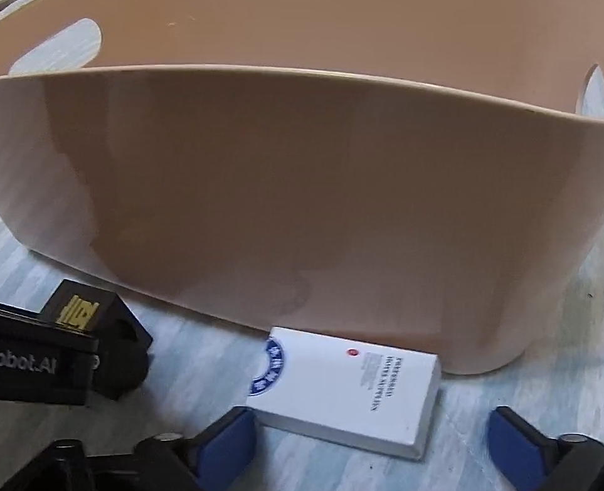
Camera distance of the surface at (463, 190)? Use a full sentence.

The camera is separated from the surface at (463, 190) by 8.8 cm.

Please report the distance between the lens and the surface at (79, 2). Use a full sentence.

From the viewpoint of this photo, the surface at (79, 2) is 24.1 cm away.

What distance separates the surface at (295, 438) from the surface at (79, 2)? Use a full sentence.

As the crow flies, the surface at (295, 438) to the surface at (79, 2) is 27.5 cm.

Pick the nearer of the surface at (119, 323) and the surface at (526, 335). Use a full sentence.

Between the surface at (119, 323) and the surface at (526, 335), the one more in the foreground is the surface at (526, 335).

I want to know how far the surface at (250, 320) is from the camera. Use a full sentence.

From the look of it, the surface at (250, 320) is 16.6 cm from the camera.

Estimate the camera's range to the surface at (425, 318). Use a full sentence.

The estimated depth of the surface at (425, 318) from the camera is 12.8 cm.

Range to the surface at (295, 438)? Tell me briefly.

The surface at (295, 438) sits 14.4 cm from the camera.

